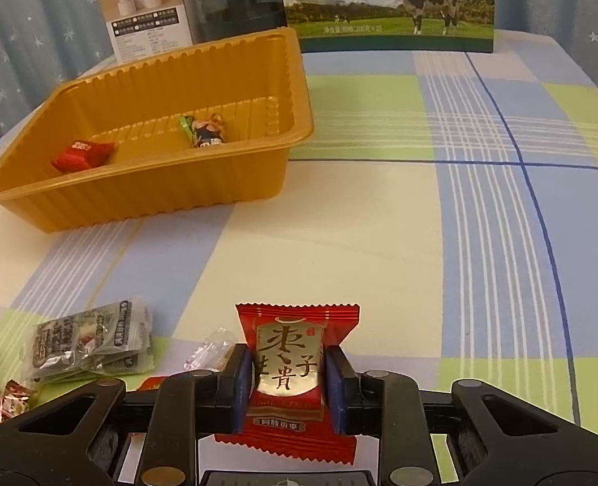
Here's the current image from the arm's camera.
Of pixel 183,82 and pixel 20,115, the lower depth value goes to pixel 183,82.
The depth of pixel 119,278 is 0.272 meters.
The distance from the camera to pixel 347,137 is 0.358 meters.
